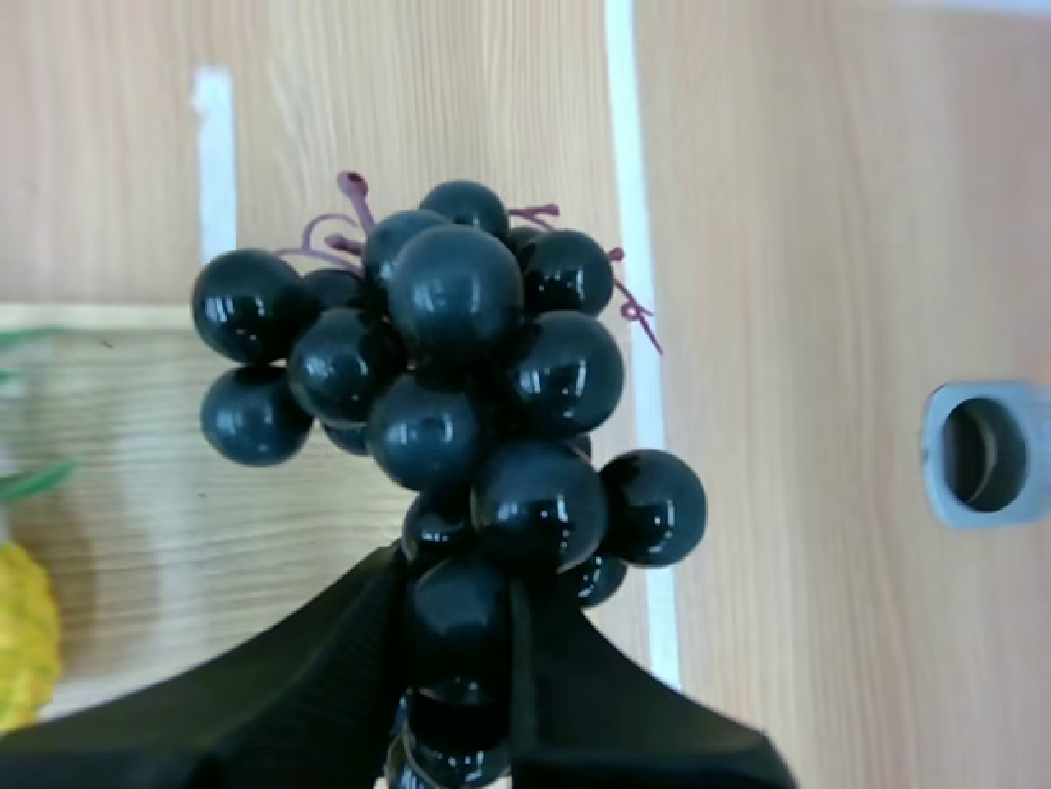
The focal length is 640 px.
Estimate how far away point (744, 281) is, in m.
0.284
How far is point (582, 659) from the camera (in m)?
0.073
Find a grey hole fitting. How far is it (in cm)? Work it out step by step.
Position in the image: (984, 454)
Endpoints: (986, 382), (986, 526)
Size in the image = 526 - 382 = 144 px
Actual size ≈ 7.0 cm
Depth = focal length × actual size / size in the image = 640 × 7.0 / 144 = 31.1 cm
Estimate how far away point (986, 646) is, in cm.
30.1
